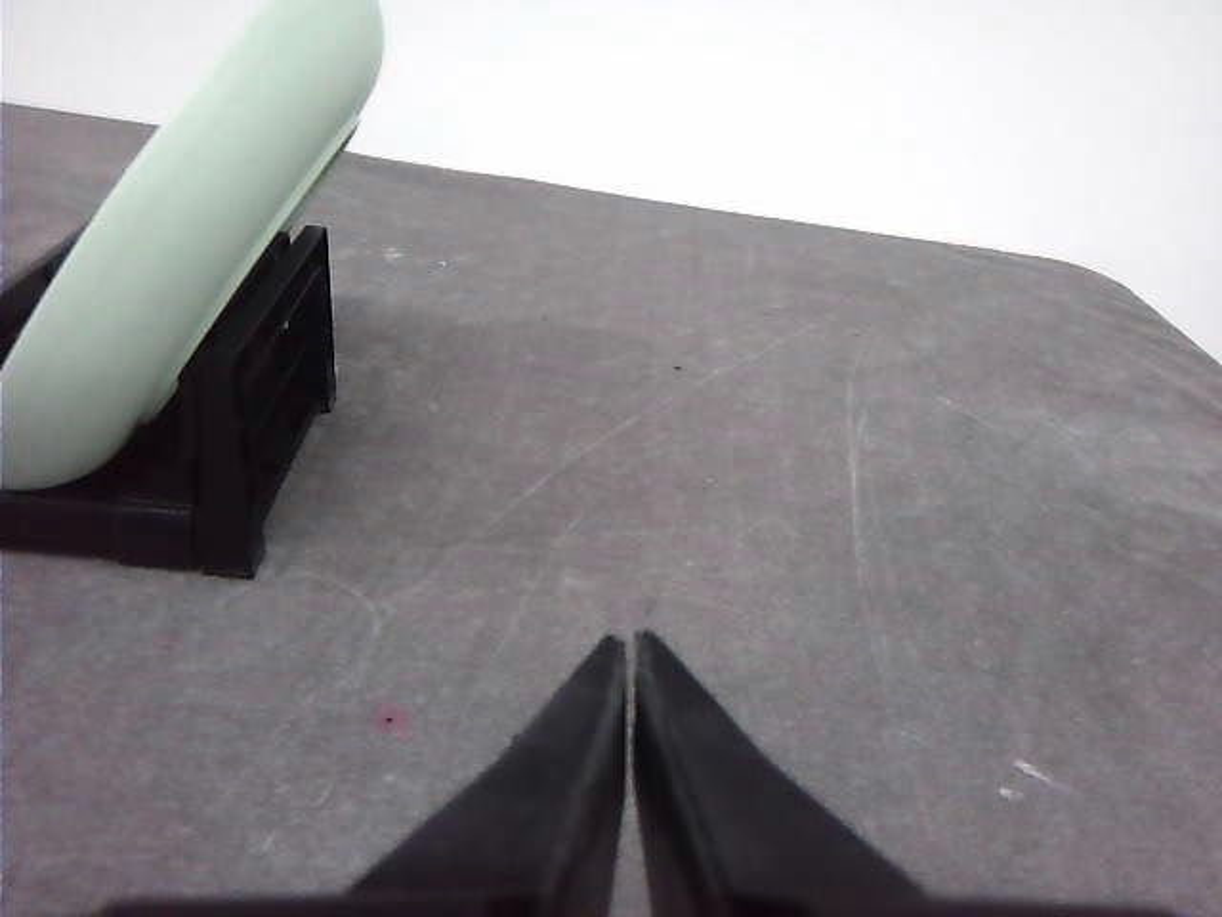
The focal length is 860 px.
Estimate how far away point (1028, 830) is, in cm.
25.0
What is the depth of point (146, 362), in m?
0.22
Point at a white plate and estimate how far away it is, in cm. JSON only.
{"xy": [218, 180], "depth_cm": 20.6}
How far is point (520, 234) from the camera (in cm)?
58.8
